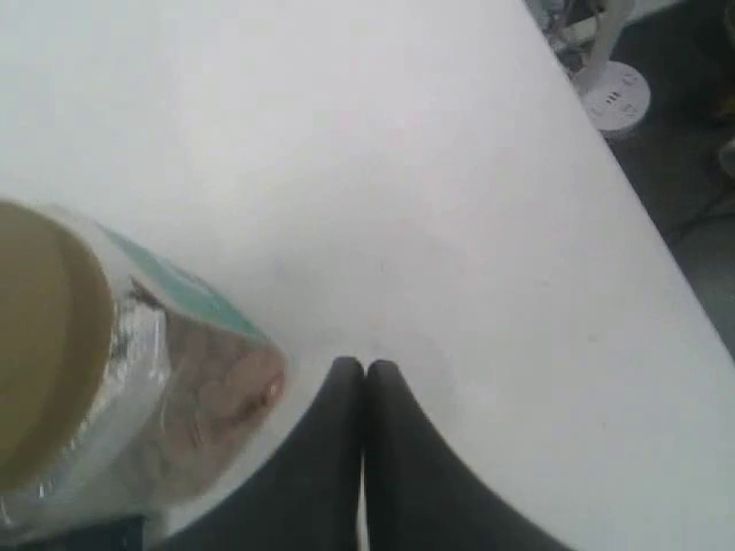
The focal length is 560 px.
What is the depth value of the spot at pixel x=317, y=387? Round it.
31 cm
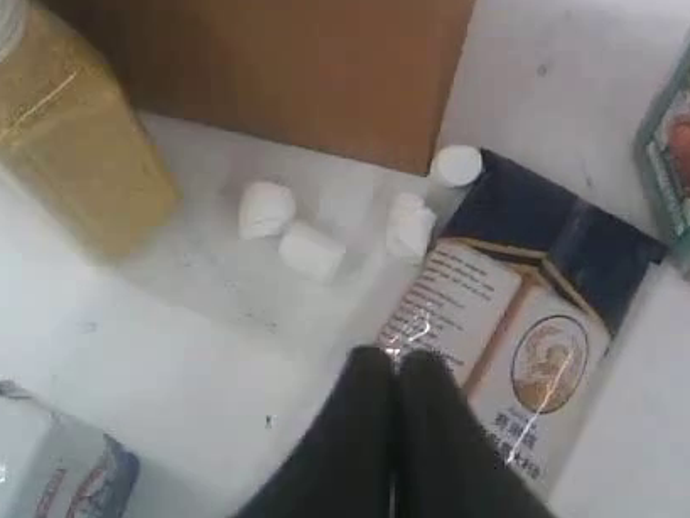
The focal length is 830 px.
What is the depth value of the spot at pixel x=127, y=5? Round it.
34 cm
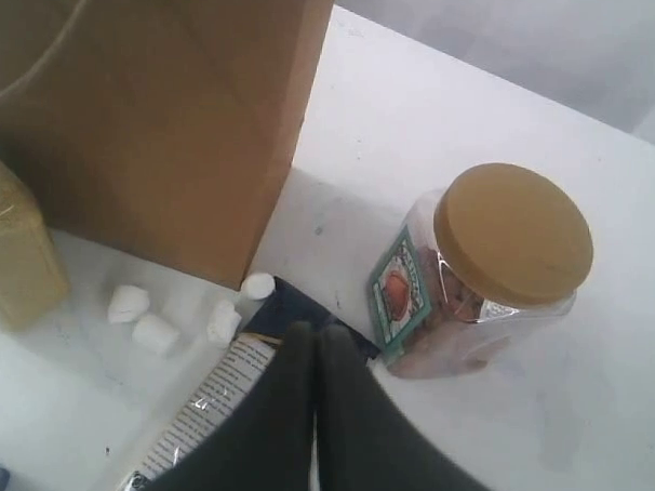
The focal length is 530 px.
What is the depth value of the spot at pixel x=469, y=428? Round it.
41 cm
